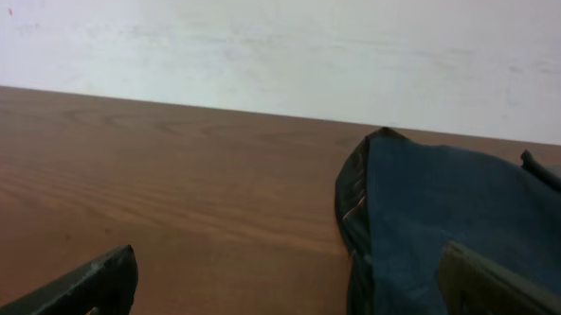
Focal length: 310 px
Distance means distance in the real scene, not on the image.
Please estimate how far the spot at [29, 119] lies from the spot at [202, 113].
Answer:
~31.5 cm
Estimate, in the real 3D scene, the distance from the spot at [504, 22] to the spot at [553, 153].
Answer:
~24.0 cm
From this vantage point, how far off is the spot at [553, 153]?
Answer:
~51.3 cm
